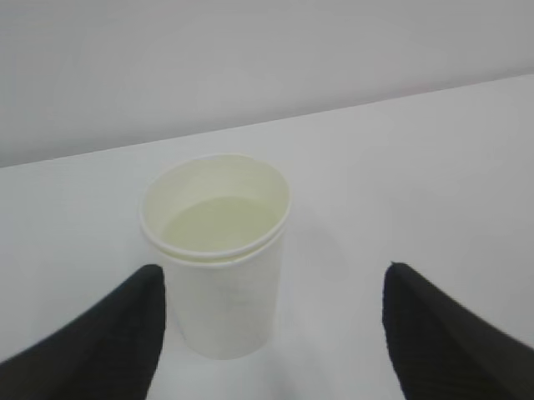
The lateral move that lines the hand up with the paper cup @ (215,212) is 3.1 centimeters left.
Measured along the approach axis, the fingertips are short of the paper cup by 10.0 centimeters.
